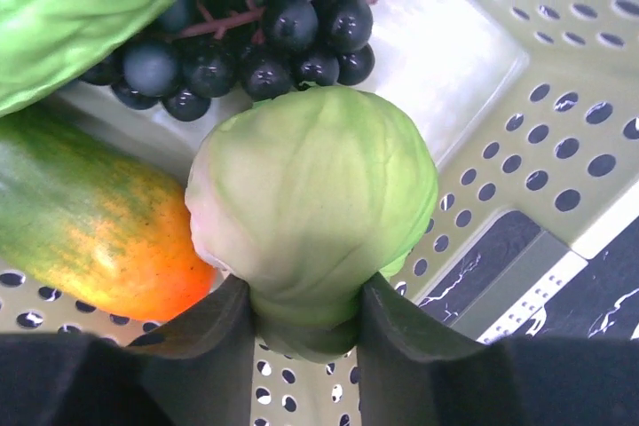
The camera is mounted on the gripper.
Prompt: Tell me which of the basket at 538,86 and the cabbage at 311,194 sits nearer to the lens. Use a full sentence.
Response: Between the basket at 538,86 and the cabbage at 311,194, the one closer to the camera is the cabbage.

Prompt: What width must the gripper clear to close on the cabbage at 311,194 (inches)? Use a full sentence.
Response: The physical width of the cabbage at 311,194 comes out to 2.9 inches.

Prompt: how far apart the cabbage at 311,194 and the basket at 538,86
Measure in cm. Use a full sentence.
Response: The straight-line distance between the cabbage at 311,194 and the basket at 538,86 is 12.4 centimeters.

